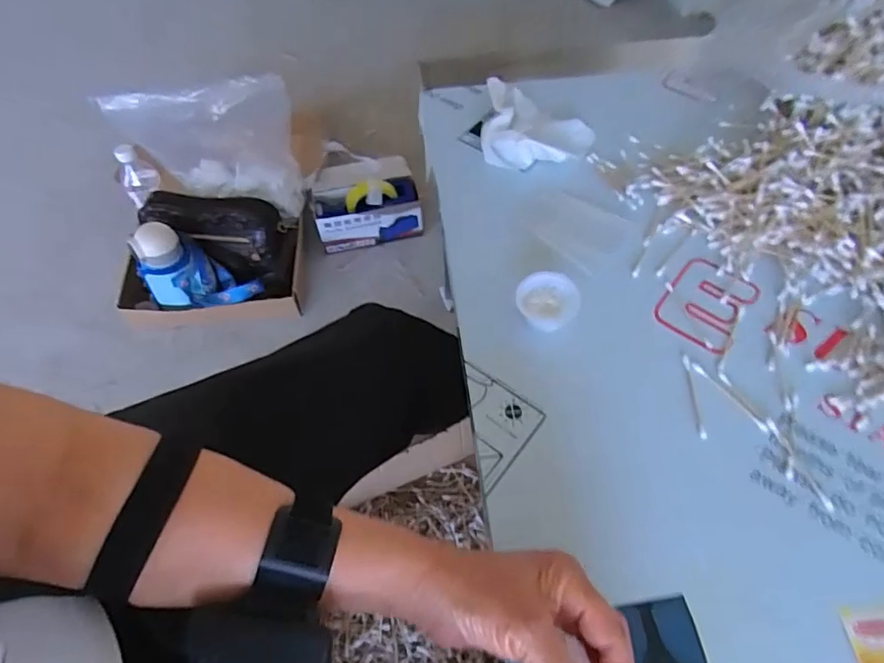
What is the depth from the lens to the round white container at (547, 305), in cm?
48.4
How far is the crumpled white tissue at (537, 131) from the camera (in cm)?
60.7
